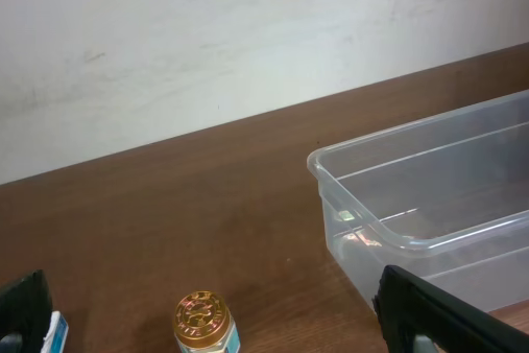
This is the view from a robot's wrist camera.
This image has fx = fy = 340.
> Give me the range from the camera to the small gold-capped jar. Roughly is fine.
around 216 millimeters
> Give me the range from the camera to the container at pixel <435, 185>. Roughly is fine.
around 338 millimeters
> Sideways adjustment for the small gold-capped jar? Roughly is fine.
left by 7 millimeters
> In this picture, the container at pixel <435, 185> is left of the gripper or right?
right
> I'm the arm. In my wrist camera, how far is the small gold-capped jar above or below where I'm pointing? Roughly is fine.
down by 118 millimeters
